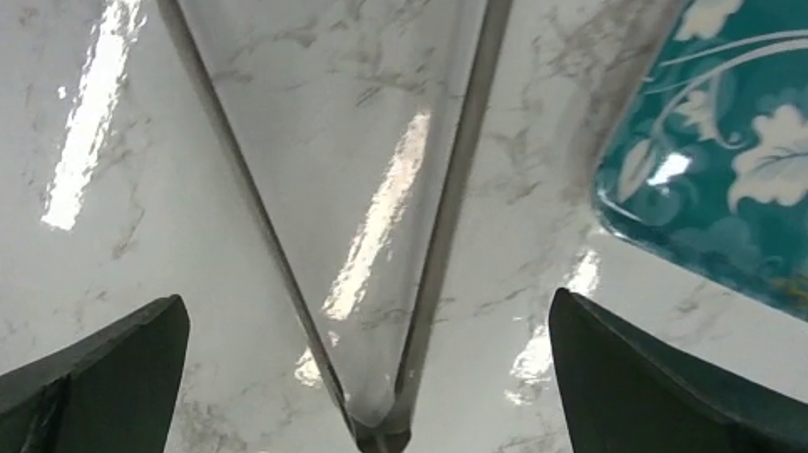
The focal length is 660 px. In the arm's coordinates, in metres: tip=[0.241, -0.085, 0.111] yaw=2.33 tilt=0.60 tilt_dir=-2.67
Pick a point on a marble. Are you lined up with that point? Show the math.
Marble: pixel (29, 178)
Going straight down, the gripper lands at: (316, 202)
Gap right in the image ~ -0.097 m
Gap up in the image ~ 0.014 m
Image right, in the arm's axes = (cos(yaw), sin(yaw)) = (cos(2.33), sin(2.33)) = (-0.688, 0.725)
Image up, in the arm's axes = (-sin(yaw), cos(yaw)) = (-0.725, -0.688)
Move = gap right * image right + gap up * image up = -0.097 * (-0.688, 0.725) + 0.014 * (-0.725, -0.688) = (0.057, -0.080) m
New position = tip + move = (0.241, -0.085) + (0.057, -0.080) = (0.298, -0.165) m
Length of the move = sqrt(0.057**2 + (-0.080)**2) = 0.098 m
Lined up (within 0.02 m)? 0.098 >= 0.02, so no
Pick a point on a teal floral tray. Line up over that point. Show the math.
Teal floral tray: pixel (750, 162)
Going straight down, the gripper lands at: (316, 202)
Gap right in the image ~ 0.175 m
Gap up in the image ~ 0.009 m
Image right, in the arm's axes = (cos(yaw), sin(yaw)) = (cos(2.33), sin(2.33)) = (-0.688, 0.725)
Image up, in the arm's axes = (-sin(yaw), cos(yaw)) = (-0.725, -0.688)
Move = gap right * image right + gap up * image up = 0.175 * (-0.688, 0.725) + 0.009 * (-0.725, -0.688) = (-0.127, 0.121) m
New position = tip + move = (0.241, -0.085) + (-0.127, 0.121) = (0.114, 0.036) m
Length of the move = sqrt((-0.127)**2 + 0.121**2) = 0.175 m
Lined up before the move (within 0.02 m)? 0.175 >= 0.02, so no
